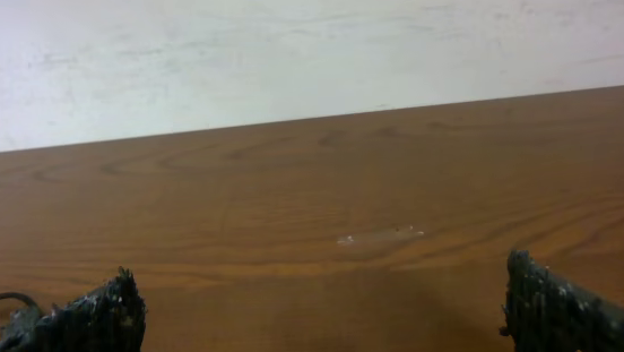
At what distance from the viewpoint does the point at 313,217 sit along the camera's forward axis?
0.39 m

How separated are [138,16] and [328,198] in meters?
0.39

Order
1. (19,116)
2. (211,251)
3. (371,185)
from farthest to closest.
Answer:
(19,116) > (371,185) > (211,251)

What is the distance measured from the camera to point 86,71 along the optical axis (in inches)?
22.53

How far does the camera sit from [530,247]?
1.039ft

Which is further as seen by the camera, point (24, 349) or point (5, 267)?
point (5, 267)

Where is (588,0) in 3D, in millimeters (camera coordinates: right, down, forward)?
(403, -255, 523)

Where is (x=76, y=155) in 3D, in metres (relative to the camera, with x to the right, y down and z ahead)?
(-0.386, -0.033, 0.599)

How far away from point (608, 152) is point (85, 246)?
605mm

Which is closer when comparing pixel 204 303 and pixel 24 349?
pixel 24 349

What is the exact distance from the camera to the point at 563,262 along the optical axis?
0.982 ft

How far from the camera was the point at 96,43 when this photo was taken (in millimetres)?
550

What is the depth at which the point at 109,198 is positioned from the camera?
1.552 ft

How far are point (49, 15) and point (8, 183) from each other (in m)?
0.26

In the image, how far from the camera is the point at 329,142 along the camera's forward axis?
0.53 metres

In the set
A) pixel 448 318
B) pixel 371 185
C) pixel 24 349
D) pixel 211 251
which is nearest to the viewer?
pixel 24 349

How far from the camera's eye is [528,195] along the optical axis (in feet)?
1.24

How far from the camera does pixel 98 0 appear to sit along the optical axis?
51.9cm

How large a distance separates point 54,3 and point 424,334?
633 millimetres

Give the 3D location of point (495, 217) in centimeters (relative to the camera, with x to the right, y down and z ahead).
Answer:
(17.9, 4.1, 35.5)

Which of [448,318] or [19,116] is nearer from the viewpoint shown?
[448,318]

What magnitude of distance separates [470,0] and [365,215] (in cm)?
36.9

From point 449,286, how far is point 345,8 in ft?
1.34
